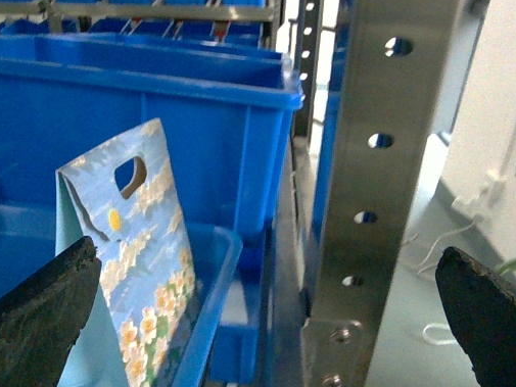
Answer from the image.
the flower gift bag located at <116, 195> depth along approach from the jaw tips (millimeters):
95
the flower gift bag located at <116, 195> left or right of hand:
left
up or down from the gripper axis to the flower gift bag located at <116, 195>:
down
